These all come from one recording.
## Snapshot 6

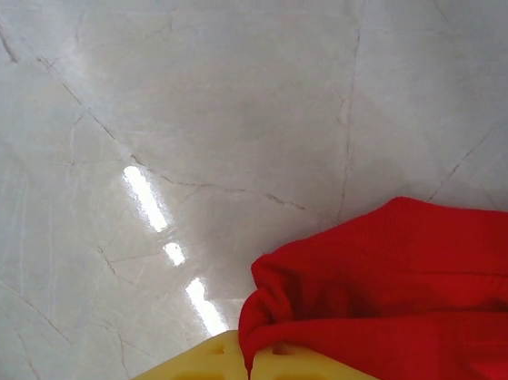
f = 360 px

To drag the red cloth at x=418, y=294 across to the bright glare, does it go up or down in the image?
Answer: up
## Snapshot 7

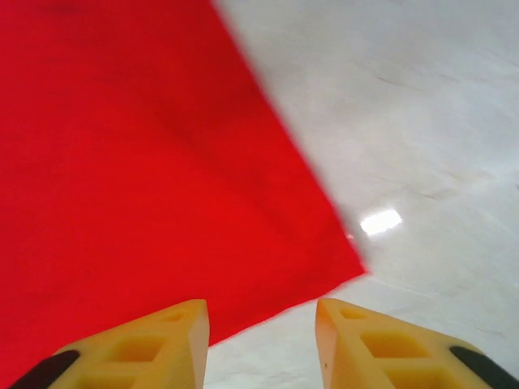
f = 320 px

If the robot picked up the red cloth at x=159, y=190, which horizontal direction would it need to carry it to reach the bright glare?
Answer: right
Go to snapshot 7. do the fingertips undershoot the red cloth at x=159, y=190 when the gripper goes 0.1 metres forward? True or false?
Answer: false
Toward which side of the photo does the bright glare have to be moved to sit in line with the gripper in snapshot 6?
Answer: right
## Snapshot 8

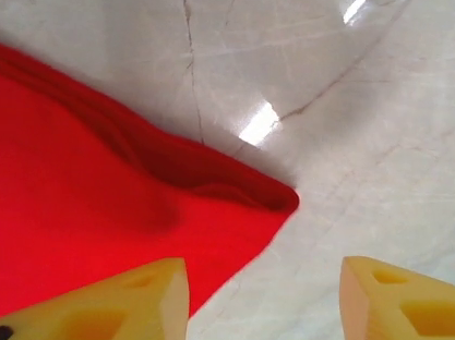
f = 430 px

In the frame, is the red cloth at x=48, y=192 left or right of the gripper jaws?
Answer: left
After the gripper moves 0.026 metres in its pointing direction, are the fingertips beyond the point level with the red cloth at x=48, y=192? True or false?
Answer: true
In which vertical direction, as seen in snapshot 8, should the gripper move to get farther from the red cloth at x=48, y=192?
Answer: down
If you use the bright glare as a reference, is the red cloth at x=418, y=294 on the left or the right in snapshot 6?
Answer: right
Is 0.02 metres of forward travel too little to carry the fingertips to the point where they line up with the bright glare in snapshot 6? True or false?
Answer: true
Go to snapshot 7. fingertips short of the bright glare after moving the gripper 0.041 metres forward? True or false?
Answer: true
